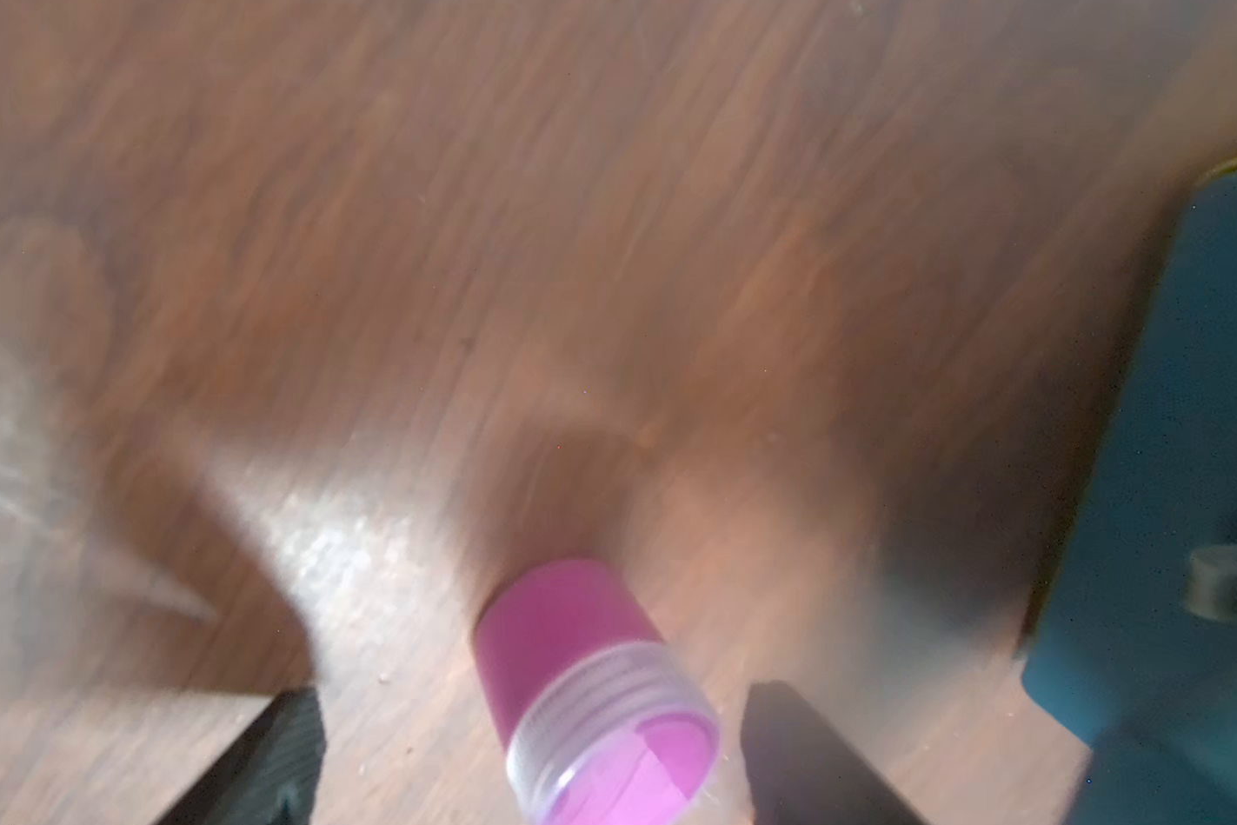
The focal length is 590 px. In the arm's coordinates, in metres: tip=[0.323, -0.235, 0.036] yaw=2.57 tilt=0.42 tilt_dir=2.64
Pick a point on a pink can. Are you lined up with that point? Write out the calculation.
Pink can: pixel (561, 635)
Spot straight below the gripper: (538, 703)
Gap right in the image ≈ 0.006 m
Gap up in the image ≈ 0.010 m
Image right, in the arm's axes = (cos(yaw), sin(yaw)) = (cos(2.57), sin(2.57)) = (-0.841, 0.541)
Image up, in the arm's axes = (-sin(yaw), cos(yaw)) = (-0.541, -0.841)
Move = gap right × image right + gap up × image up = 0.006 × (-0.841, 0.541) + 0.010 × (-0.541, -0.841) = (-0.010, -0.005) m
Goal = tip + move = (0.323, -0.235) + (-0.010, -0.005) = (0.313, -0.240) m
Length of the move = √((-0.010)² + (-0.005)²) = 0.011 m
Lined up (within 0.02 m)? 0.011 < 0.02, so yes
